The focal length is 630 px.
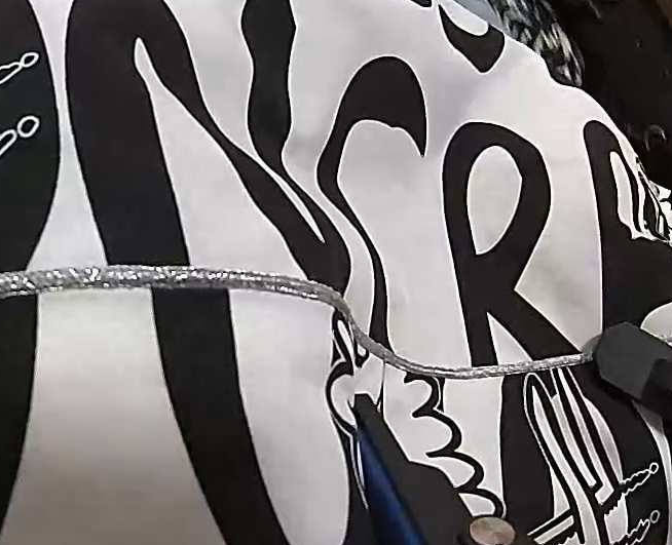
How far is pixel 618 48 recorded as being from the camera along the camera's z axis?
90.0cm

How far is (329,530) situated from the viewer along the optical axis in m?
0.08

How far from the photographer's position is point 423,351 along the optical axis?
17.7 centimetres

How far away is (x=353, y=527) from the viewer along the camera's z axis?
0.09m

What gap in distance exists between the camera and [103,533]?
64 mm

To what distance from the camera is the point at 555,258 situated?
21.2 centimetres

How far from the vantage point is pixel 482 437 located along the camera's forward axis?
0.17 meters

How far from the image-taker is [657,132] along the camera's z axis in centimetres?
86.7

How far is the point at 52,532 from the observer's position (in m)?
0.06
